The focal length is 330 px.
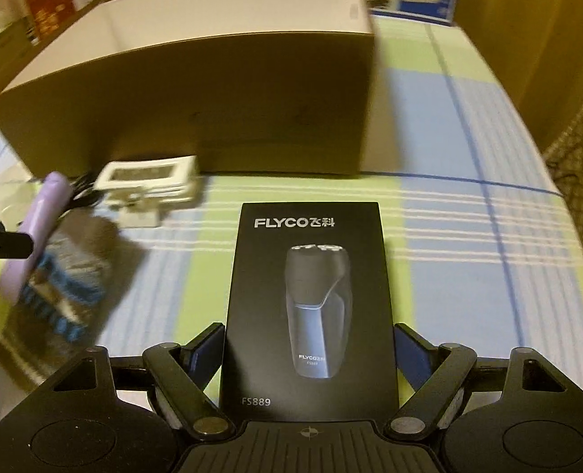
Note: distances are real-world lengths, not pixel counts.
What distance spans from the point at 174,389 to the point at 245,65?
0.570ft

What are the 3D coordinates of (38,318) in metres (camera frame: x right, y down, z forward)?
(-0.178, 0.055, 0.179)

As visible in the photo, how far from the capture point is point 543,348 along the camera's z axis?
0.17 m

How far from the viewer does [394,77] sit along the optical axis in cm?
33.2

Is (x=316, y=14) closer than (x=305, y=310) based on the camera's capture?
No

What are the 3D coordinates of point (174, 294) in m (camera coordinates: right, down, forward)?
(-0.079, 0.038, 0.213)

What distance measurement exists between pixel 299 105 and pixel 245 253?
0.11 meters

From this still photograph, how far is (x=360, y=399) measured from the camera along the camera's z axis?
0.374 ft

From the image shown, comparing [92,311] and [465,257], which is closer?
[92,311]

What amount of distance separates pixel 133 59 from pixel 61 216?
14.5cm

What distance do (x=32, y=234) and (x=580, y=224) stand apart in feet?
3.00

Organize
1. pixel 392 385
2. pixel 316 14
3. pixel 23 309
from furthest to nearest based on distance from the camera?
1. pixel 316 14
2. pixel 23 309
3. pixel 392 385

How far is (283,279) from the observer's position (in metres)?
0.15

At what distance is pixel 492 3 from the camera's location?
0.44m

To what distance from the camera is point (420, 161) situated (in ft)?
0.86

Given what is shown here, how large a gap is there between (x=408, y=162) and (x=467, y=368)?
0.709 feet

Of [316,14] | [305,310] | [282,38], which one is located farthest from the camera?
[316,14]

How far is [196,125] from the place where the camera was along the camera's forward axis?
222 mm

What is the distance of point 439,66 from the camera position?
347 millimetres

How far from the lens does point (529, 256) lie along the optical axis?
0.21 meters

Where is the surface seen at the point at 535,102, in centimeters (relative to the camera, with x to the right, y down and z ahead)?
(59.1, -33.8, 61.3)

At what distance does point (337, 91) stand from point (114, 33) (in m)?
0.40

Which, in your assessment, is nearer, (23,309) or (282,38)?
(282,38)
